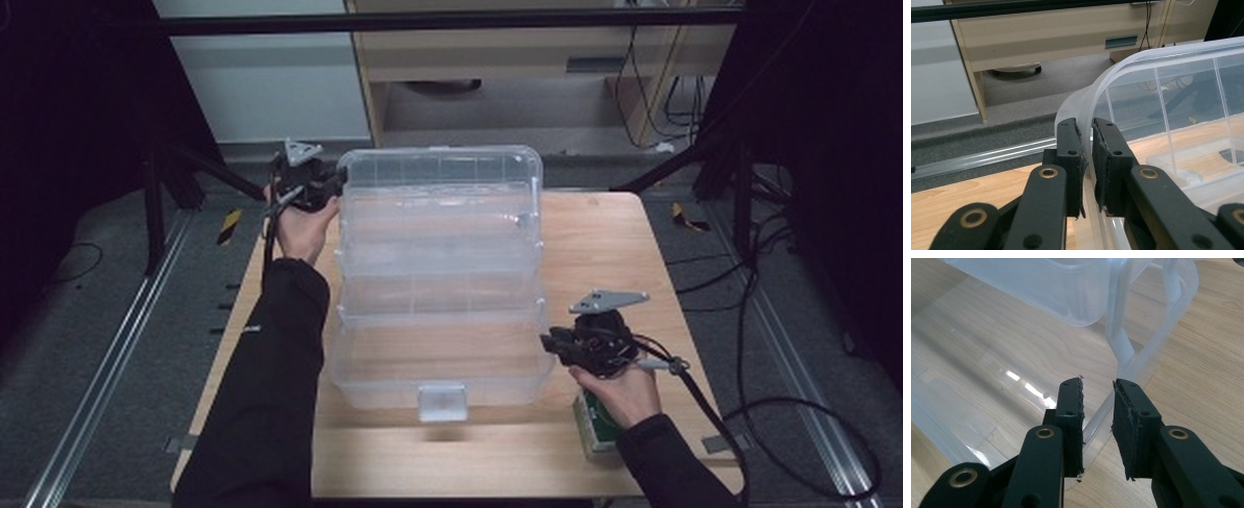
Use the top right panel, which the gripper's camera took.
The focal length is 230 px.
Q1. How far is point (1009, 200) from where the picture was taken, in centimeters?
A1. 31.1 centimeters

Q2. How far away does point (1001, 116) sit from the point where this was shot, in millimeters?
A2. 1388 millimeters

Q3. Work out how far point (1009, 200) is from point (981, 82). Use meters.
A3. 1.302 meters

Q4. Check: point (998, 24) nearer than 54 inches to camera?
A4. yep

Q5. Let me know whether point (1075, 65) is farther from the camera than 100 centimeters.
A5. yep

